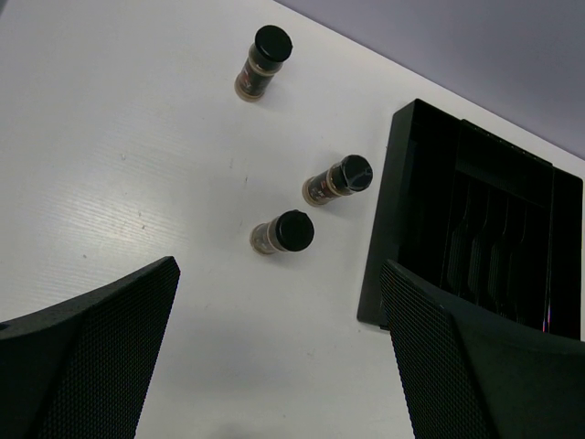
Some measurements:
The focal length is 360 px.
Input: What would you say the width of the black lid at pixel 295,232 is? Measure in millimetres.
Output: Something like 39 millimetres.
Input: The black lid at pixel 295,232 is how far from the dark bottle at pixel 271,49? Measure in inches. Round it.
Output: It comes to 7 inches.
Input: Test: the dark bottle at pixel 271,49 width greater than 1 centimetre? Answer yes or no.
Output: yes
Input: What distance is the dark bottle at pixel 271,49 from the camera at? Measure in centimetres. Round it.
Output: About 36 centimetres from the camera.
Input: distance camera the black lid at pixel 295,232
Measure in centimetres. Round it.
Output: About 35 centimetres.
